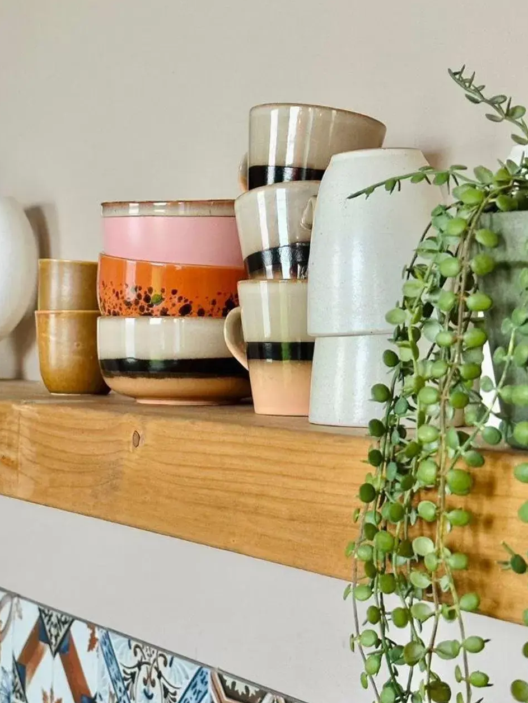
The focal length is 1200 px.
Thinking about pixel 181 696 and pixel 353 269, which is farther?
pixel 181 696

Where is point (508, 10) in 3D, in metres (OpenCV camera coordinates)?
(0.17, -0.24, 0.83)

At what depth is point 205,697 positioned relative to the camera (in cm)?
119

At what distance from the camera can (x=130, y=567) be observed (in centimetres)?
127

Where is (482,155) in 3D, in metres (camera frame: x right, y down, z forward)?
(0.15, -0.14, 0.85)

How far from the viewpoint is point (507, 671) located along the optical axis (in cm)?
86

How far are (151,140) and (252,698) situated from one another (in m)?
0.55

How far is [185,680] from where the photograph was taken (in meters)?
1.21

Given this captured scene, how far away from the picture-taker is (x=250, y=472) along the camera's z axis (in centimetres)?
70

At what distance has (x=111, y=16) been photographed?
1273mm

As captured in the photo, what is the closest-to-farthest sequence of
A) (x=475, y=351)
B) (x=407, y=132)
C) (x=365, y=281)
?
1. (x=475, y=351)
2. (x=365, y=281)
3. (x=407, y=132)

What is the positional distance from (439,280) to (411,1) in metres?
0.40

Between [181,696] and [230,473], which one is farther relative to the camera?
[181,696]

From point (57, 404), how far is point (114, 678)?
0.51 metres

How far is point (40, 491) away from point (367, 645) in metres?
0.38

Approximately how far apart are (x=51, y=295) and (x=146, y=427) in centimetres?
34

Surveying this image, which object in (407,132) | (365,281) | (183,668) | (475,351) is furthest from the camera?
(183,668)

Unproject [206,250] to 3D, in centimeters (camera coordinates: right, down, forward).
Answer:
(-4, -8, 92)

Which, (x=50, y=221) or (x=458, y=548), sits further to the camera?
(x=50, y=221)

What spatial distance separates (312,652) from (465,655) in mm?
484

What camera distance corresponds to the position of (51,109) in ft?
4.53

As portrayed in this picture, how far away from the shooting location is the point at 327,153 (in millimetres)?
838

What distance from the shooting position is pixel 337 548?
65cm
